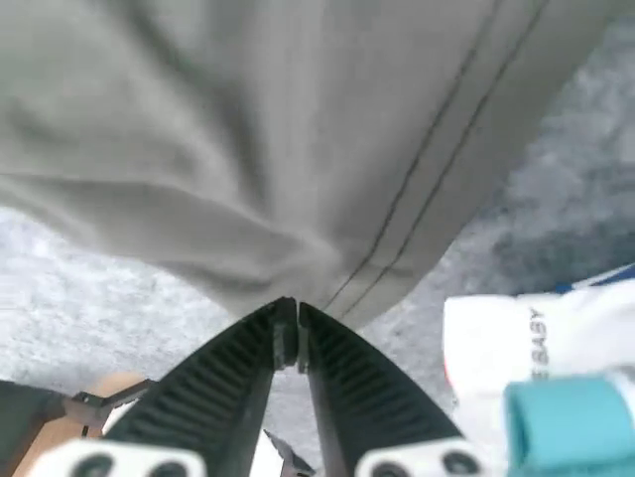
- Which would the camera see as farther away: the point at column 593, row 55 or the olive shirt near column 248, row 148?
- The olive shirt near column 248, row 148 is further away.
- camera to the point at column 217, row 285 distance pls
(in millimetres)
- Close to 162 millimetres.
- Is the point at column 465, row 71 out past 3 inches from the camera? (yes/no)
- yes
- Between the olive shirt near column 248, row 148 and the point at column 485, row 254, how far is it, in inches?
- Just about 3.2 inches.
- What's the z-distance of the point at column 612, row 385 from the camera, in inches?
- It's about 3.5 inches away.
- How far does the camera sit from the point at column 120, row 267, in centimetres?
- About 18.2 centimetres from the camera.
